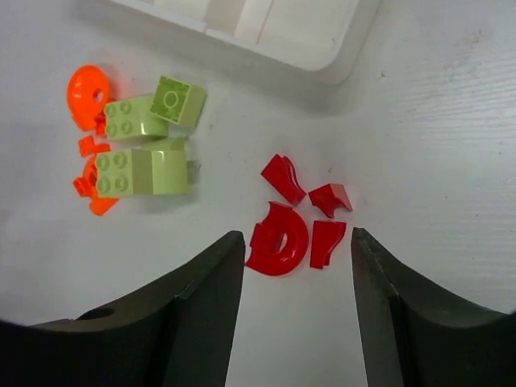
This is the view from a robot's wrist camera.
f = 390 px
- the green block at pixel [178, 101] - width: 4 centimetres
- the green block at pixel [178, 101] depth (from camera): 29 centimetres
